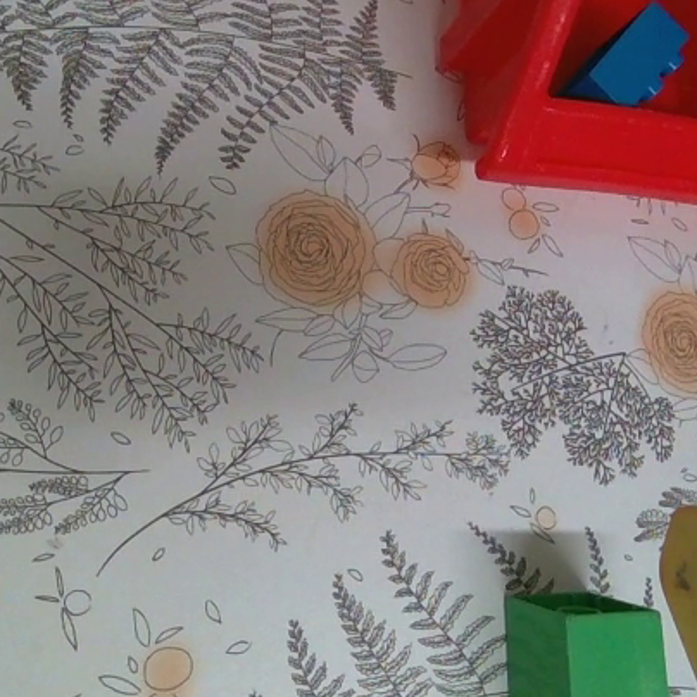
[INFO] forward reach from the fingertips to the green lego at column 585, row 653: 5 centimetres
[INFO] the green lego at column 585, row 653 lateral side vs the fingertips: Right
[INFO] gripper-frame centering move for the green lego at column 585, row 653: 7 centimetres to the right, 9 centimetres down
